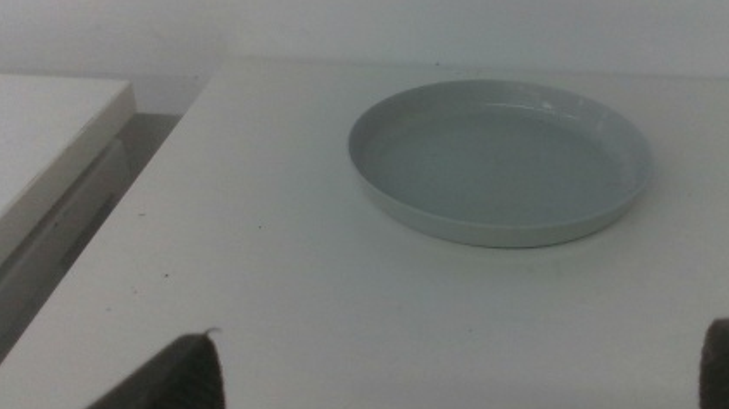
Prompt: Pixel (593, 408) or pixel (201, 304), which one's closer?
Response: pixel (593, 408)

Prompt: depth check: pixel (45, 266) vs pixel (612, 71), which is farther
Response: pixel (612, 71)

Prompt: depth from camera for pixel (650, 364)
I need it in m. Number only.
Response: 0.33

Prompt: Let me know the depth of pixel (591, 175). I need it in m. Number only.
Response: 0.46

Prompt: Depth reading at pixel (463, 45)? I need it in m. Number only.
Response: 0.60

